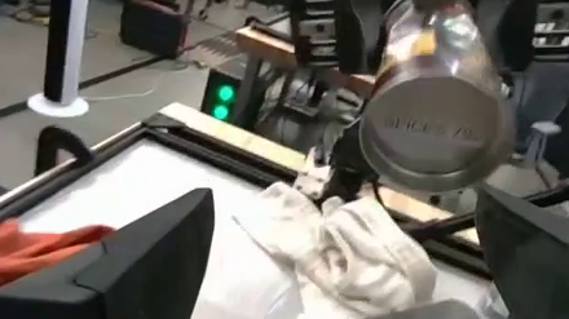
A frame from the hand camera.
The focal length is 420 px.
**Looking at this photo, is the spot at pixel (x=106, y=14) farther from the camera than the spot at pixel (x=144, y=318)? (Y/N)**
Y

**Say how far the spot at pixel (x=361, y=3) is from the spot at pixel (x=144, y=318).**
20.7 centimetres

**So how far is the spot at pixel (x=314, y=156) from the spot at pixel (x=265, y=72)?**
124.3 centimetres

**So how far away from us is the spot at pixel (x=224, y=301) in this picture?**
50.7 centimetres

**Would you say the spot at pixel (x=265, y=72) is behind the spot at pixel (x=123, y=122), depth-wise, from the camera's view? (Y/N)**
N

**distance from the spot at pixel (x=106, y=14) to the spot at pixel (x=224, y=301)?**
430.0 centimetres

